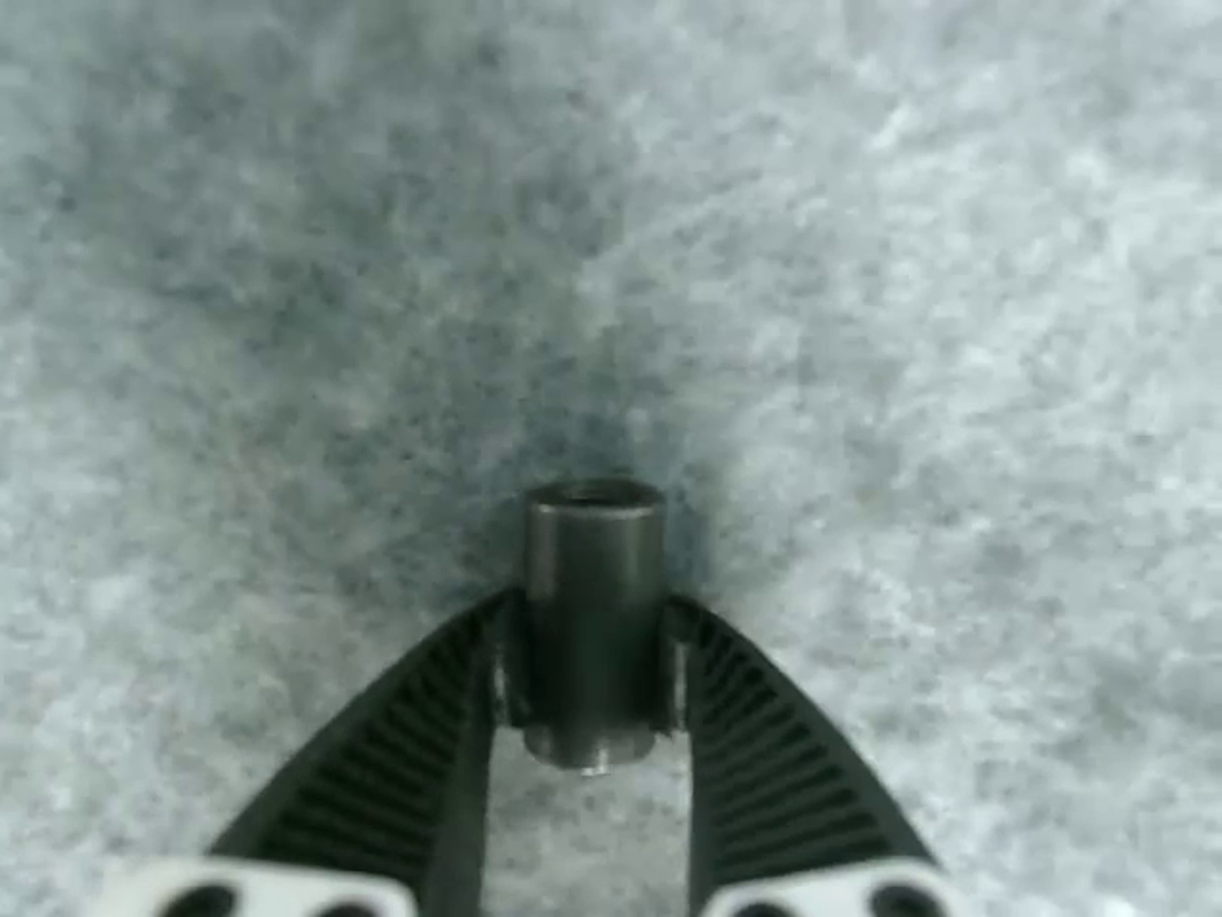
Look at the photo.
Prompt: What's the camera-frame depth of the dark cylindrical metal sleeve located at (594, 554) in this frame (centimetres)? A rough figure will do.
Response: 10

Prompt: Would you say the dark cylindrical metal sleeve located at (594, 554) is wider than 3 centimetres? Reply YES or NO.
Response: NO

